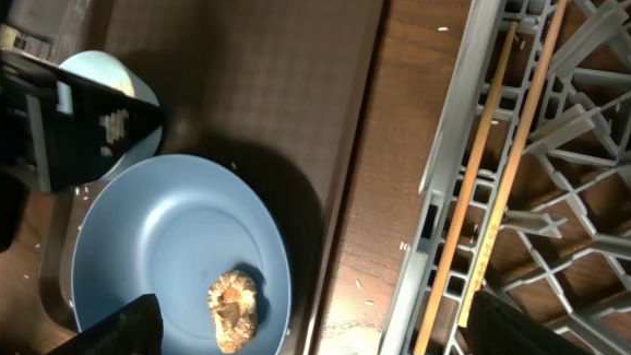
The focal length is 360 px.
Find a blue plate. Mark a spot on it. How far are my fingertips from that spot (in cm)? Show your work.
Where the fingertips would meet: at (316, 324), depth ≈ 9.5 cm
Blue plate: at (179, 224), depth ≈ 32.4 cm
Forward = object depth - fingertip depth = 32.4 - 9.5 = 22.9 cm
Right of the fingertips ≈ -12.6 cm
Down from the fingertips ≈ -0.7 cm
Total distance = √(forward² + right² + down²) = √(22.9² + (-12.6)² + (-0.7)²) = 26.1 cm
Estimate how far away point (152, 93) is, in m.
0.34
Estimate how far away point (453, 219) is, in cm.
24.4
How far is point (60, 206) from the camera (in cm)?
36.8
